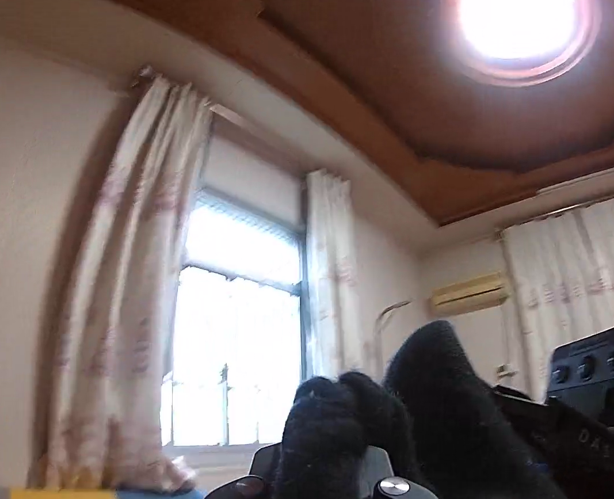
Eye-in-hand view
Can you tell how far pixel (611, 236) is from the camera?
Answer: 251cm.
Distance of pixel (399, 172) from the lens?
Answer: 281cm.
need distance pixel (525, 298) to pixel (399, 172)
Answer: 167cm.
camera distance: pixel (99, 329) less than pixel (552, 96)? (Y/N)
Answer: Y.
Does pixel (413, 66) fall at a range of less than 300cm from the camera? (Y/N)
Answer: Y.
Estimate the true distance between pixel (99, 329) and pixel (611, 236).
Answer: 397cm.
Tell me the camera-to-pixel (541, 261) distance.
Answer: 290cm.
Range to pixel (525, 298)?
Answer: 287cm.
